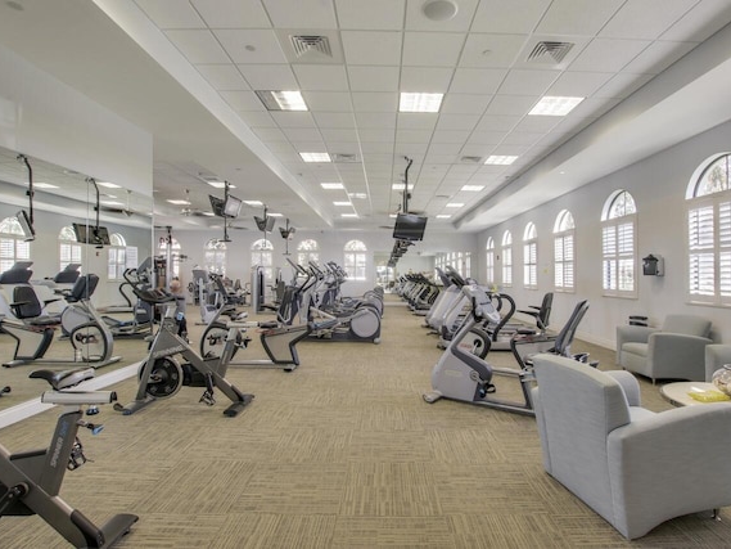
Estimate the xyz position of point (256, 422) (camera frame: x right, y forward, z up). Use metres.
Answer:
(-0.99, 3.68, -1.35)

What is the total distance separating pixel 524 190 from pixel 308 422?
7.13 metres

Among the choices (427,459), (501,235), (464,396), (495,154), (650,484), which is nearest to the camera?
(650,484)

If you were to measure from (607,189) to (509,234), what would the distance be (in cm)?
580

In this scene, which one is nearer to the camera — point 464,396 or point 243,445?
point 243,445

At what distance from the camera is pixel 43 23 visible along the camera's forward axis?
3.17 m

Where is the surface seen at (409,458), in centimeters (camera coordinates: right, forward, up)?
(33, 293, -137)

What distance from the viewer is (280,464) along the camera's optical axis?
2.87 meters

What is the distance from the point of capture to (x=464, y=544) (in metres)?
2.00

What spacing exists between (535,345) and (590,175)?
396 cm

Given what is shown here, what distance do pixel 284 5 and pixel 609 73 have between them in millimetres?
3474

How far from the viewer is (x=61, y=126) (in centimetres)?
435

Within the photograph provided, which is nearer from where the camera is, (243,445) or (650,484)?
(650,484)

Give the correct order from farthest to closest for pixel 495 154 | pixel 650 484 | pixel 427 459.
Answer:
pixel 495 154 > pixel 427 459 > pixel 650 484

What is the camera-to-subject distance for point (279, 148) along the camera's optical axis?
7130 millimetres

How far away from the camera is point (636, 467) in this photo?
1.91 m

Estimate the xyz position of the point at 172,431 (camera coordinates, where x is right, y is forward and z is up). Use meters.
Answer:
(-1.65, 3.51, -1.35)

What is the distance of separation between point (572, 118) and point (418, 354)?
14.0ft

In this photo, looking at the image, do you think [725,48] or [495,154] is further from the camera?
[495,154]

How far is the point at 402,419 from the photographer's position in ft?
12.1

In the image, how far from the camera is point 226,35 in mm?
3769

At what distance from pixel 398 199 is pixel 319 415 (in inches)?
333

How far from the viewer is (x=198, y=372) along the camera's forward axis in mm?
4081
